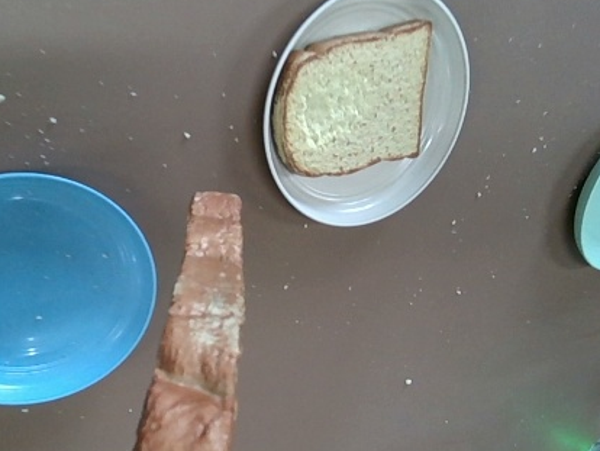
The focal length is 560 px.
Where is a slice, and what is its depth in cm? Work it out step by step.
Pixel: (350, 99)
Endpoints: (342, 36), (371, 165)
Size in pixels = √((371 − 342)² + (165 − 36)²) = 132 px
Real size ≈ 11.0 cm
Depth = focal length × real size ÷ size in pixels = 560 × 11.0 ÷ 132 = 46.7 cm
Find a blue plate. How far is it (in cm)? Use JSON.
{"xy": [18, 287], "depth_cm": 43.6}
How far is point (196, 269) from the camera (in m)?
0.125
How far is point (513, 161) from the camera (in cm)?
57.6
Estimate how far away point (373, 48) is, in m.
0.433
